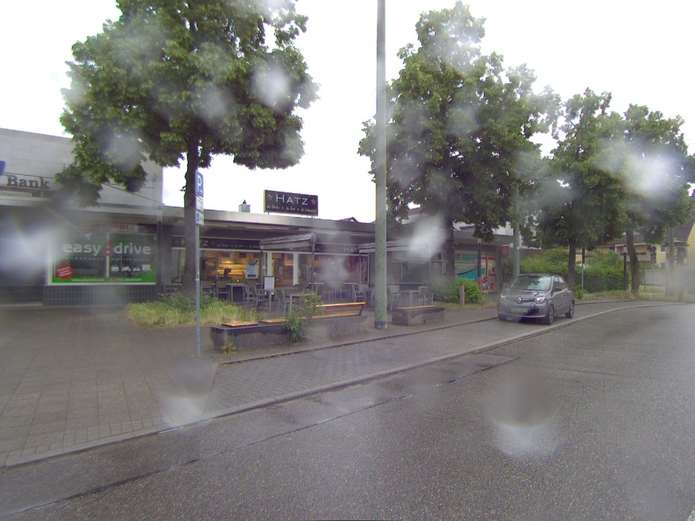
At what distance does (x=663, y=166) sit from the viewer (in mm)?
26877

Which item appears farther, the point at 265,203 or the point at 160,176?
the point at 265,203

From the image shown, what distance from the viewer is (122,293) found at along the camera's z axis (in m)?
17.9

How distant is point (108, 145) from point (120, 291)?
863 centimetres

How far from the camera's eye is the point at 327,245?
23.0 meters

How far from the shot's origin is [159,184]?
18.4 m

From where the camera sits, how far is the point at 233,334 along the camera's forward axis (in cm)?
817

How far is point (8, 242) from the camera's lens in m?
17.3

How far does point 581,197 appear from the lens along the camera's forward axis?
22766 millimetres

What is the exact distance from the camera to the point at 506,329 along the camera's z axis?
11.4 m

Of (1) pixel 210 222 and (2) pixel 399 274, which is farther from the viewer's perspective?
(2) pixel 399 274

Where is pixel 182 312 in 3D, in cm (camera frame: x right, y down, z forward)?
(-479, 145, 1250)

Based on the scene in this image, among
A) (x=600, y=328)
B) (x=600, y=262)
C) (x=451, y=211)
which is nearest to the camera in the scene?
(x=600, y=328)

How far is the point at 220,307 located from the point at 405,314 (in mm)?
5561

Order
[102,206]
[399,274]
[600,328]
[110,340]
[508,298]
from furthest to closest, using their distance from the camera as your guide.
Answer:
[399,274]
[102,206]
[508,298]
[600,328]
[110,340]

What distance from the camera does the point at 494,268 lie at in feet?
98.2

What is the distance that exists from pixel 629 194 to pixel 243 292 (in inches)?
911

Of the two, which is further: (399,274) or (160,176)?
(399,274)

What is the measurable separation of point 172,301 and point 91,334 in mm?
4216

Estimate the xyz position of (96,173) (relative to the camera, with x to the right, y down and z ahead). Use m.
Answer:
(-6.53, -2.16, 11.24)

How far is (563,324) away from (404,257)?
17710mm

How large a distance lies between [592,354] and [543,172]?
681 inches

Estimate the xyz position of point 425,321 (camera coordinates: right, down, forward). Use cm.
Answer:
(229, 171, 1239)
